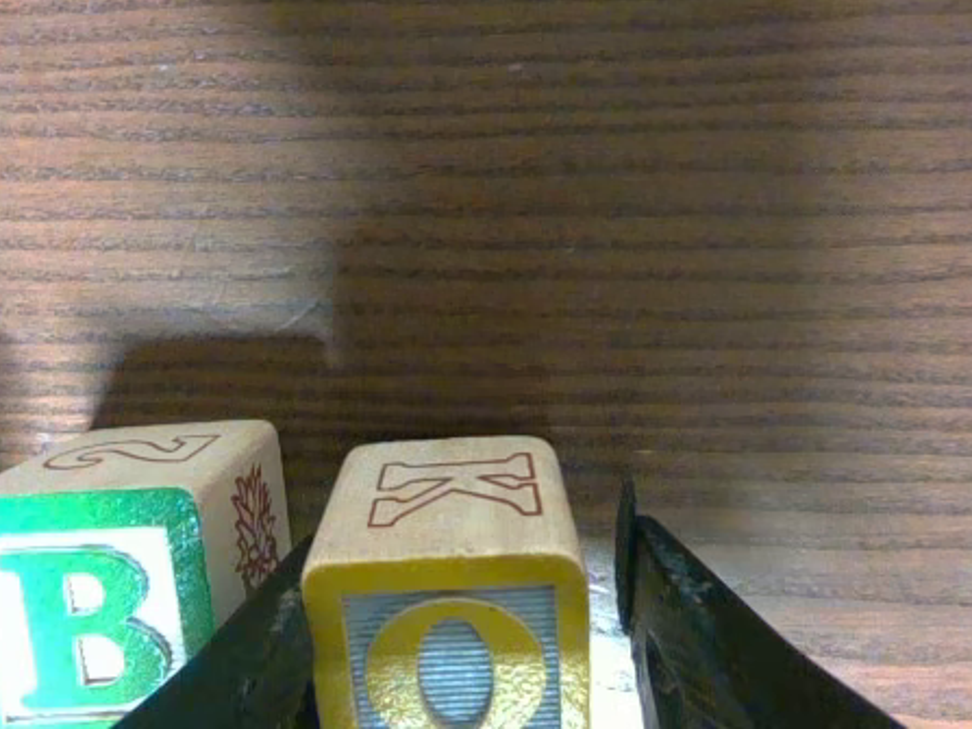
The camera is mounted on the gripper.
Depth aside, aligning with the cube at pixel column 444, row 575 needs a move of 0.1 inches left and 0.7 inches up.
